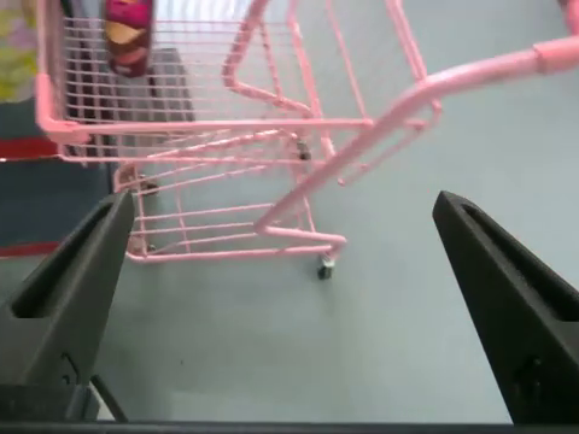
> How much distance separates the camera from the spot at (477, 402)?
120.1 centimeters, roughly.
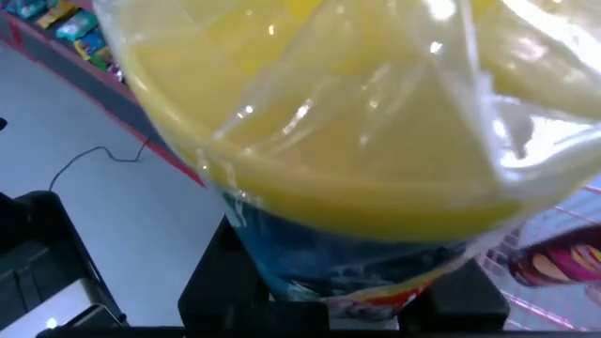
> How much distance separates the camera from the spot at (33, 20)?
130.2 centimeters, roughly.
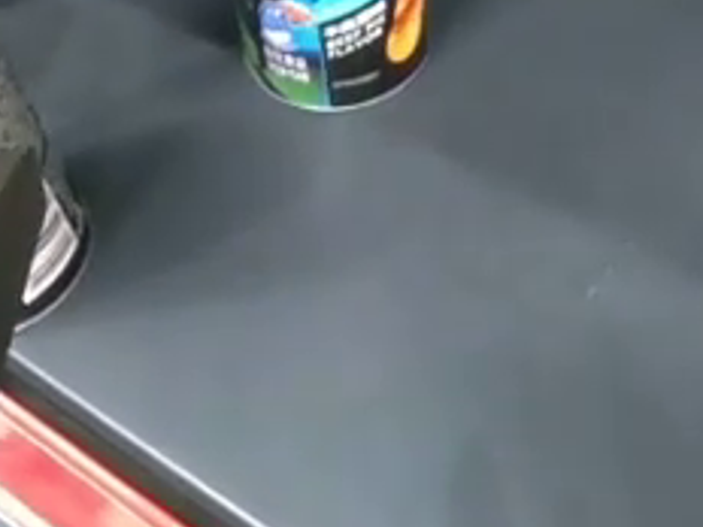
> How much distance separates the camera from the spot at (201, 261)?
29.0 centimeters, roughly.
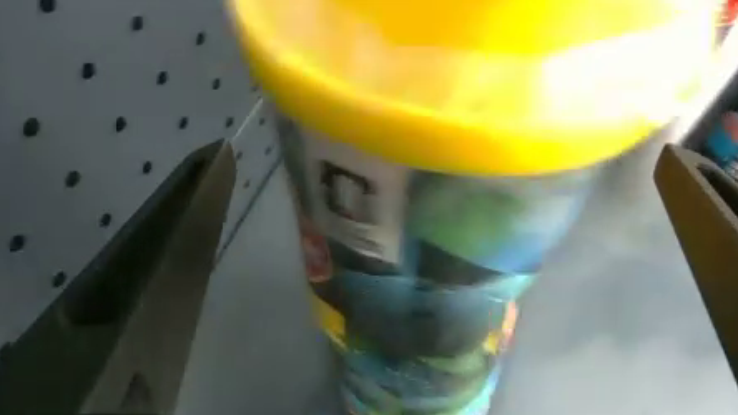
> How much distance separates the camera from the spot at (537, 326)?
24.6 centimeters, roughly.
